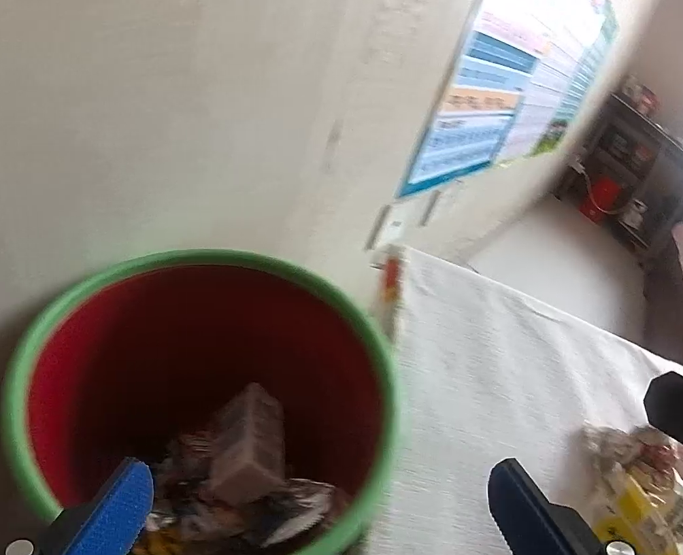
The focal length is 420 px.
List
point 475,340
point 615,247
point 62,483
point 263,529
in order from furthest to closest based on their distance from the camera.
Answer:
point 615,247 > point 475,340 > point 263,529 > point 62,483

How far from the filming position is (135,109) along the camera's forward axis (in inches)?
8.91

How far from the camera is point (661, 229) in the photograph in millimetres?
1849

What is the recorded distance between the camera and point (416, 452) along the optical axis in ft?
0.85

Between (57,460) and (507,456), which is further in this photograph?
(507,456)

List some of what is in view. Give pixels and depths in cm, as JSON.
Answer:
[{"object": "small carton", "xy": [245, 454], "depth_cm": 29.2}, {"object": "dark shelf", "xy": [633, 161], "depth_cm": 192.5}]

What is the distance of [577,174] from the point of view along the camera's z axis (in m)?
2.05

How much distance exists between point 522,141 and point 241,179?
2.888 ft

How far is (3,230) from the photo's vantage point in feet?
0.63

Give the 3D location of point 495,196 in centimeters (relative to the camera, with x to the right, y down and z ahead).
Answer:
(42.5, -23.7, 109.8)

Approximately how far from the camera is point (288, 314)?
31.8 centimetres

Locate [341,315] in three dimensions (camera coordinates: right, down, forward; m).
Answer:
(0.000, 0.026, 0.291)

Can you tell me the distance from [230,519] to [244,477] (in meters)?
0.05

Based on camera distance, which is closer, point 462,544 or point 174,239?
point 462,544

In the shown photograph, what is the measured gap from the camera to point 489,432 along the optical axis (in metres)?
0.29

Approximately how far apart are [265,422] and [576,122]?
1722 millimetres

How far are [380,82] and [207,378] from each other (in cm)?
34.1

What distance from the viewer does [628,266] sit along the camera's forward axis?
6.111ft
